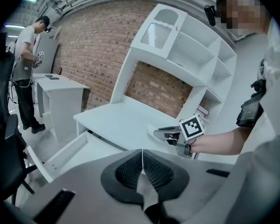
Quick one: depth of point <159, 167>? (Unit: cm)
I'd say 6.4 cm.

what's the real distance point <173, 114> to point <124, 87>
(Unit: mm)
Best guess: 685 mm.

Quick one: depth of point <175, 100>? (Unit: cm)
It's about 81.8 cm away.

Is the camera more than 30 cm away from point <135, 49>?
Yes

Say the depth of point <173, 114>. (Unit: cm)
86.5 cm or so.

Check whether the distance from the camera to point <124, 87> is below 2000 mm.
Yes

